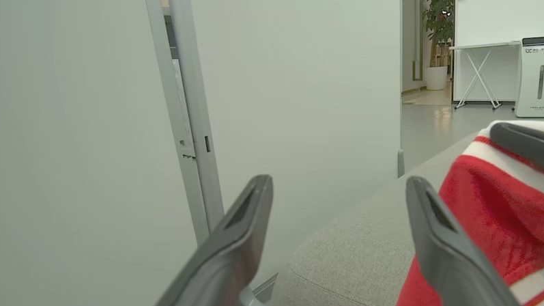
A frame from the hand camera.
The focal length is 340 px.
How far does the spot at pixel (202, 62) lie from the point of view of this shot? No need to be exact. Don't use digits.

Seventy-two centimetres.

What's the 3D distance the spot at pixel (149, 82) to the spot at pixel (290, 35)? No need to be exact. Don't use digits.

Thirty-nine centimetres.

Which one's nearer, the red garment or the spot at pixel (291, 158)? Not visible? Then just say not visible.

The red garment.

